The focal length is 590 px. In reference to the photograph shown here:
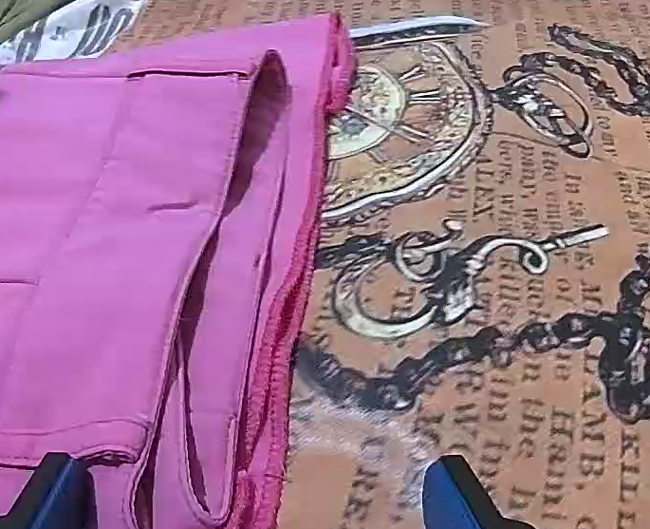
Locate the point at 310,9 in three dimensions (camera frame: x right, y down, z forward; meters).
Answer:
(-0.005, -0.147, 0.316)

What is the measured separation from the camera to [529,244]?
17.1 centimetres

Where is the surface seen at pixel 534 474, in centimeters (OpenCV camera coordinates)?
(5.0, 4.7, 12.3)

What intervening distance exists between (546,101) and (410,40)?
0.076 metres

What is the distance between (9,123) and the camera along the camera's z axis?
19.0 centimetres

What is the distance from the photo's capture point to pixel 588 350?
5.69 inches

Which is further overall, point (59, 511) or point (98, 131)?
point (98, 131)

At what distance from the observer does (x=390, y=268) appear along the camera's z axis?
0.167 metres

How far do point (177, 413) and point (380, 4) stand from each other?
262 millimetres

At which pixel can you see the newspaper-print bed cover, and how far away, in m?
[649,262], 0.169 m

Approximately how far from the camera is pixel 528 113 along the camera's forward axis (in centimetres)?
22.1

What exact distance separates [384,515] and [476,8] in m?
0.268

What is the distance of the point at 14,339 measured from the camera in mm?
127

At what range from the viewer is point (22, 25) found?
367 mm

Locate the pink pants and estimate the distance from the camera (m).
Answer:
(42,281), 0.139 m

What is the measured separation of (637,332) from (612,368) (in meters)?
0.017

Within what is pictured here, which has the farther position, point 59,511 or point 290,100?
point 290,100

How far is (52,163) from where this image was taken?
17.3cm

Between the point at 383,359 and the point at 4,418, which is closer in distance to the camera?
the point at 4,418
